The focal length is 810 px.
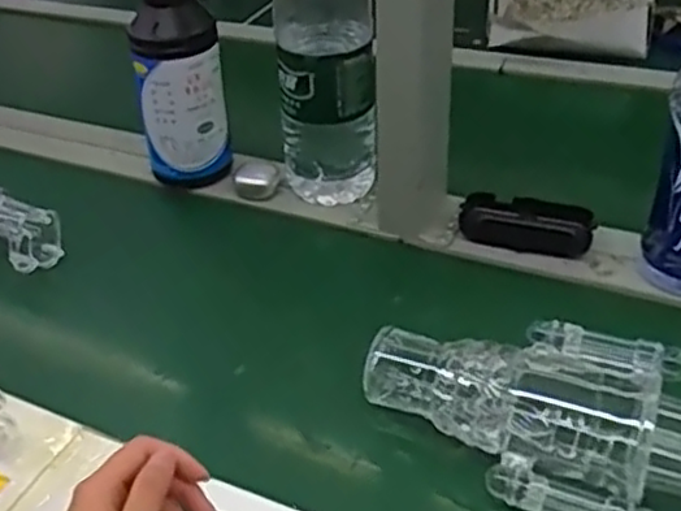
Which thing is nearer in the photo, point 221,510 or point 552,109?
point 221,510

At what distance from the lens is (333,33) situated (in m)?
0.72

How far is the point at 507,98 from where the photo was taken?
40.63 inches

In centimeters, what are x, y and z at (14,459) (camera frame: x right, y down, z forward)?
(-22.8, 14.3, 55.9)

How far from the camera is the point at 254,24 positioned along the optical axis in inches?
48.68

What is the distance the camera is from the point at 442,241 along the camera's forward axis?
753 mm

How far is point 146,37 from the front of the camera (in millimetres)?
742

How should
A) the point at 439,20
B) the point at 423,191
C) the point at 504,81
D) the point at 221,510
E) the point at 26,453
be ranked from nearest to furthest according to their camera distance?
the point at 221,510
the point at 26,453
the point at 439,20
the point at 423,191
the point at 504,81

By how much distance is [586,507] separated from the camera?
51.4cm

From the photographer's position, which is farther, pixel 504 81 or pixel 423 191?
pixel 504 81

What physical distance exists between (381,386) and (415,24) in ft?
0.90

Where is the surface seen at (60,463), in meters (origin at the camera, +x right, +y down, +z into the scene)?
(-0.191, 0.141, 0.548)

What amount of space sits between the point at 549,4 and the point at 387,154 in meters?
0.55

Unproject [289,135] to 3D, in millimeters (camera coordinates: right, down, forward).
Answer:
(-51, -120, 803)

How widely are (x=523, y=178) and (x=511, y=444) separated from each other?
0.57 meters

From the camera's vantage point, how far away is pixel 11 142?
988 mm

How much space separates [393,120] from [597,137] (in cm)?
44.9

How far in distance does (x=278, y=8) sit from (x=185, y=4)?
0.11 m

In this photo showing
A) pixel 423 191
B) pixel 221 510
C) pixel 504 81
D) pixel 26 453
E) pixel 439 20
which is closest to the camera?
pixel 221 510

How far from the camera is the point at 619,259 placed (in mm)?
725

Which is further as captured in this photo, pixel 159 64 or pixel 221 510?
pixel 159 64

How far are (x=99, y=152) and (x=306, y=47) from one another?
34.8 cm

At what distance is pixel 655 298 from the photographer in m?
0.70
